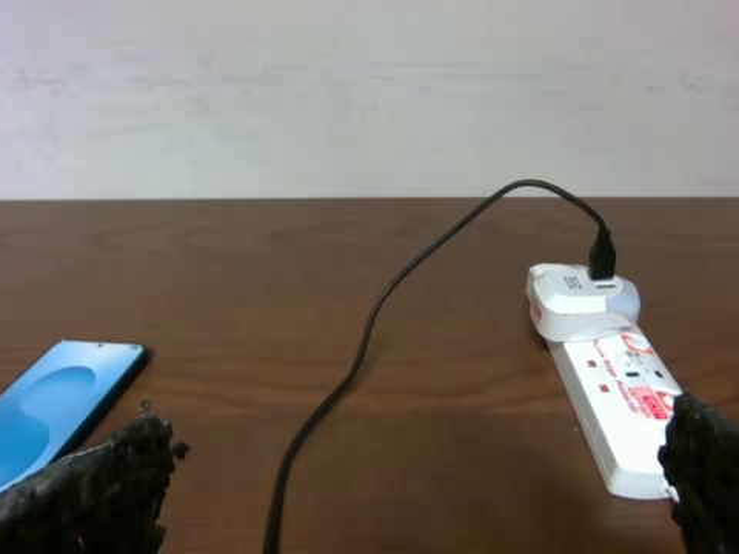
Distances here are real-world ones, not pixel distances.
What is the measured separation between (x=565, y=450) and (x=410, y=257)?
0.25m

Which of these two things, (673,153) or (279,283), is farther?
(673,153)

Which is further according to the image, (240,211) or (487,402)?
(240,211)

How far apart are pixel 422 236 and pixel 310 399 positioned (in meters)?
0.24

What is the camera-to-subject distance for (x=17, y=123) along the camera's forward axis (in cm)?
60.0

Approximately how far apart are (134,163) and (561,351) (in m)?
0.53

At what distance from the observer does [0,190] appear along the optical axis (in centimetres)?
64.6

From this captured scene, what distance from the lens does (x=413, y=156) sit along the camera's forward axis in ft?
1.91

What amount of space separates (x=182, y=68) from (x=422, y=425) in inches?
18.33

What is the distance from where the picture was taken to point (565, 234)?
0.51 m

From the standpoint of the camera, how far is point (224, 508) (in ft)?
0.88

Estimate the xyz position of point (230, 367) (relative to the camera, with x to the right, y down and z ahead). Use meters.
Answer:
(-0.099, 0.064, 0.364)

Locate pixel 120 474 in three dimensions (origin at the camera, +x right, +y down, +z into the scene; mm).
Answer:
(-40, 32, 83)

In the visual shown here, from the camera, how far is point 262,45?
533 mm

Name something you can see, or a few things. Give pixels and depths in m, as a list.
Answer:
- socket (615, 391): 0.287 m
- charger (579, 303): 0.320 m
- black plug (602, 254): 0.322 m
- phone (30, 423): 0.315 m

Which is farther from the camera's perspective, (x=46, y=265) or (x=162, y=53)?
(x=162, y=53)

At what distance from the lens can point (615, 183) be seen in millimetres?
581

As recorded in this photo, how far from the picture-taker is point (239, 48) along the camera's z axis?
1.762 ft
